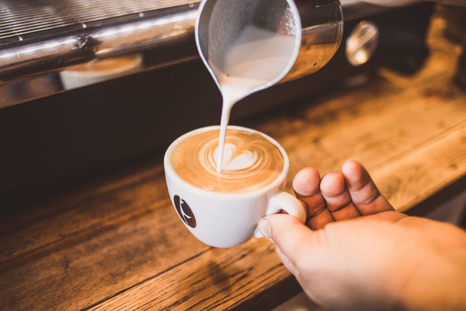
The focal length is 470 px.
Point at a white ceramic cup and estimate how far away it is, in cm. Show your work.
Pixel: (227, 206)
Opposite edges: (169, 194), (305, 212)
Apparent size = √((305 − 169)² + (212 − 194)²) = 137 px
Real size ≈ 10.5 cm
Depth = focal length × real size / apparent size = 470 × 10.5 / 137 = 36.0 cm
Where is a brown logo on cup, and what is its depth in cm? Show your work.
Pixel: (185, 212)
Opposite edges: (174, 196), (194, 227)
Apparent size = √((194 − 174)² + (227 − 196)²) = 37 px
Real size ≈ 3.0 cm
Depth = focal length × real size / apparent size = 470 × 3.0 / 37 = 38.1 cm
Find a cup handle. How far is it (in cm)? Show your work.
Pixel: (285, 206)
Opposite edges: (254, 231), (300, 201)
Apparent size = √((300 − 254)² + (231 − 201)²) = 55 px
Real size ≈ 4.2 cm
Depth = focal length × real size / apparent size = 470 × 4.2 / 55 = 35.9 cm
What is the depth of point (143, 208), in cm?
46.4
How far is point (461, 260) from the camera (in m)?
0.31
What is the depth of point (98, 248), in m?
0.42
